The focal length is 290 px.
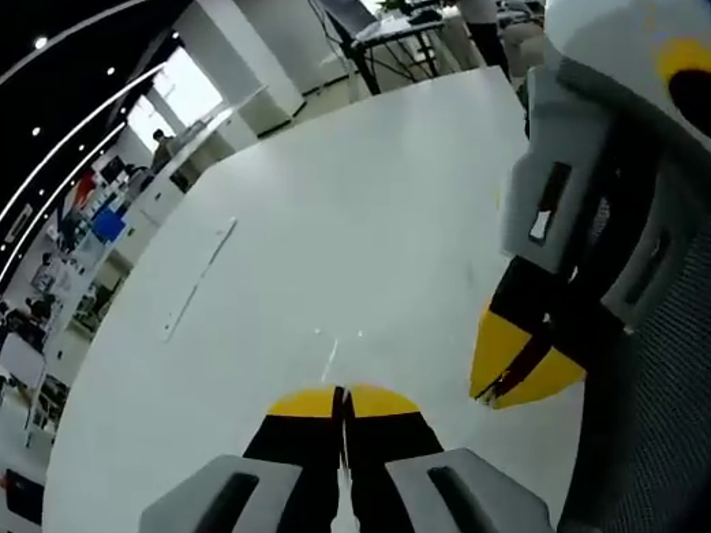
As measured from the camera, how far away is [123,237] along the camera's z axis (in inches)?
69.44

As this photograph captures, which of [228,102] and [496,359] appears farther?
[228,102]

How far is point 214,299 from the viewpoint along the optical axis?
439 millimetres

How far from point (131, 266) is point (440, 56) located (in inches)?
113.27

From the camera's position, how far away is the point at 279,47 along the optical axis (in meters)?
3.866

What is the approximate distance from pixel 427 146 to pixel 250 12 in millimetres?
5452

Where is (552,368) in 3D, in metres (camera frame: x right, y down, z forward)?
(0.079, 0.042, 0.091)

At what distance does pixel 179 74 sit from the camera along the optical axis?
13.046ft

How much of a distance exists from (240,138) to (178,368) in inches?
128.03

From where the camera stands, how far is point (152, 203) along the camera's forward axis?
198.3 cm

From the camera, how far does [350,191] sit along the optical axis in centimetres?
44.5

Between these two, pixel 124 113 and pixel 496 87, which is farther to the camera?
pixel 124 113

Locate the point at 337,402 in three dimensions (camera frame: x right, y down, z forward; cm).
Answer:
(-0.6, 4.9, 9.6)

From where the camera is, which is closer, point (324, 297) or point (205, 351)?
point (324, 297)

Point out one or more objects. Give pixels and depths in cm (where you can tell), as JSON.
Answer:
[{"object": "resealable bag", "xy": [330, 356], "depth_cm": 27.9}, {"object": "mesh chair", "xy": [689, 387]}, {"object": "white table", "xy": [300, 237], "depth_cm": 42.8}, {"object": "desk", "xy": [403, 33], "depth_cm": 59.1}]

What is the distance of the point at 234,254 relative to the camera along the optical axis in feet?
1.641

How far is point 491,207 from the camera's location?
297mm

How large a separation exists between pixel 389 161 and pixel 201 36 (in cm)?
489.8
